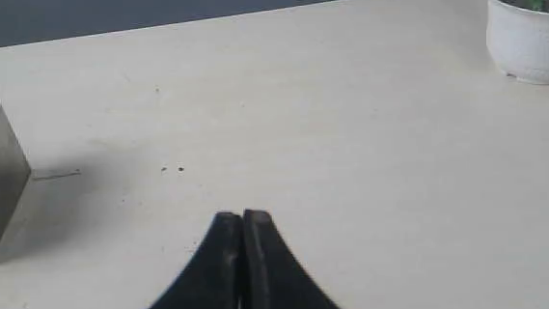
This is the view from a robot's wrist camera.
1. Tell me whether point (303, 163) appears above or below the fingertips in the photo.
Above.
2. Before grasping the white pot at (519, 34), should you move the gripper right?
Yes
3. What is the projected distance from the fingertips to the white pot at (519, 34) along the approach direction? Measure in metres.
About 0.351 m.
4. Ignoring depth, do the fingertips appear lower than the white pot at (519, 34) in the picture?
Yes.
